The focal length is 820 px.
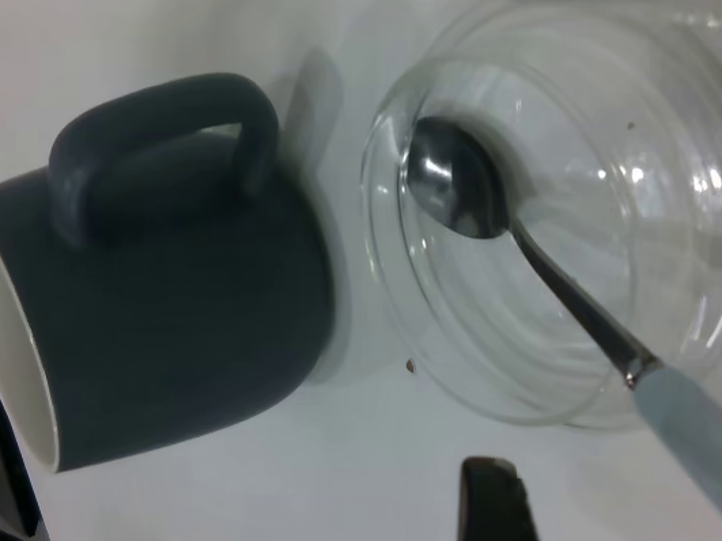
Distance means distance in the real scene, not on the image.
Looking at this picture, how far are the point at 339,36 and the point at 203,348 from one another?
3.56 inches

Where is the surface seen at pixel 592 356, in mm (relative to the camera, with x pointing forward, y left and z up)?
(181, -50, -19)

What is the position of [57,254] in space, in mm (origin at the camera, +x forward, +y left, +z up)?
(204, 75, 4)

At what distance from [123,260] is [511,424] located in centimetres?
10.6

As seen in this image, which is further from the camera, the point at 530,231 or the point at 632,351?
the point at 530,231

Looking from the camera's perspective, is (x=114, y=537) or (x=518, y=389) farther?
(x=114, y=537)

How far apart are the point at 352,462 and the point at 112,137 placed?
0.460ft

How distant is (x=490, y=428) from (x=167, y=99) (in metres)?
0.116

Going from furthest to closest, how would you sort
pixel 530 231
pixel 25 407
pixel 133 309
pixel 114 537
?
pixel 114 537 → pixel 25 407 → pixel 133 309 → pixel 530 231

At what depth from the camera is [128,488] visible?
50.7 cm

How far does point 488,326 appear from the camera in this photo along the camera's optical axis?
0.669 ft

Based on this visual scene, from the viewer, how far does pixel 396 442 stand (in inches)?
9.93

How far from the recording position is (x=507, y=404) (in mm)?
207

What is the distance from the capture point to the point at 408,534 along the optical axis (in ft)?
0.857

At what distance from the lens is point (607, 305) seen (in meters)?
0.174

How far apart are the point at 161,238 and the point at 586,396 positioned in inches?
4.43

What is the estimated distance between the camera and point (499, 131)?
0.602 ft

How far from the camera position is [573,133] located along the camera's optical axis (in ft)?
0.554

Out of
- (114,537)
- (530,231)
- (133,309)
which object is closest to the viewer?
(530,231)

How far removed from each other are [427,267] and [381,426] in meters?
0.064

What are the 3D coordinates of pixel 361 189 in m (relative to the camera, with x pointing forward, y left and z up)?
(0.229, 0.000, 0.022)

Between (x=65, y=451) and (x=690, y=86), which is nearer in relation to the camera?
(x=690, y=86)

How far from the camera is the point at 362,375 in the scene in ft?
0.841
